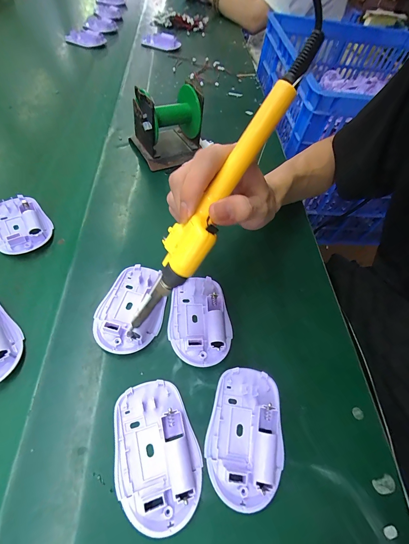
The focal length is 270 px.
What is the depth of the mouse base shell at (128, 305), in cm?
26.9
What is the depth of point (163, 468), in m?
0.196
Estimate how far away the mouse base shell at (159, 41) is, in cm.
68.1
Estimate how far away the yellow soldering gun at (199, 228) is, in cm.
19.7
